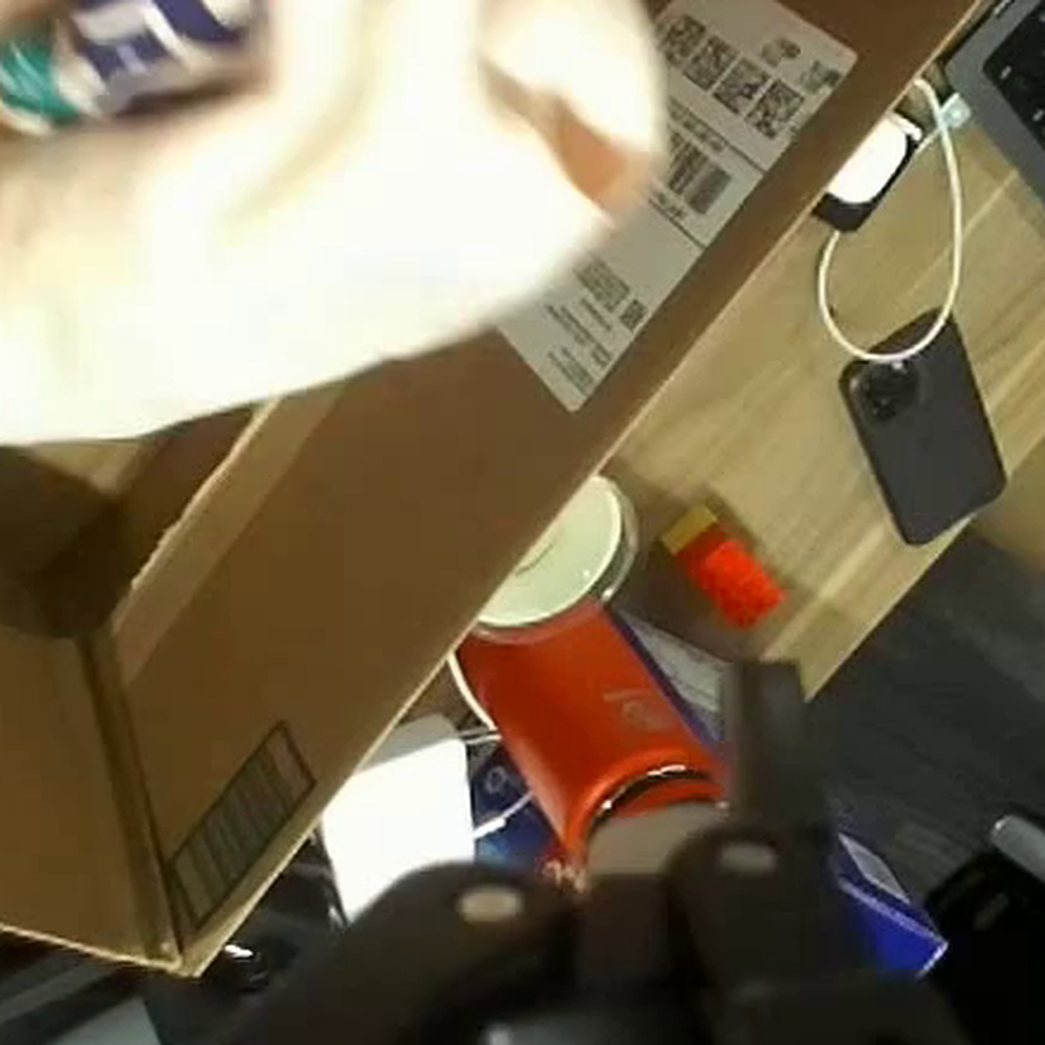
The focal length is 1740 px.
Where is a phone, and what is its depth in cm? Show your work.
Pixel: (917, 409)
Endpoints: (868, 457), (984, 413)
Span in the image = √((984 − 868)² + (457 − 413)²) = 124 px
True span ≈ 7.6 cm
Distance from the camera = focal length × true span ÷ span in the image = 1740 × 7.6 ÷ 124 = 106.6 cm
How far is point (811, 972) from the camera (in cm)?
11.0
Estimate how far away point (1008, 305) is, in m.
1.003
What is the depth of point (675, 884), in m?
0.126
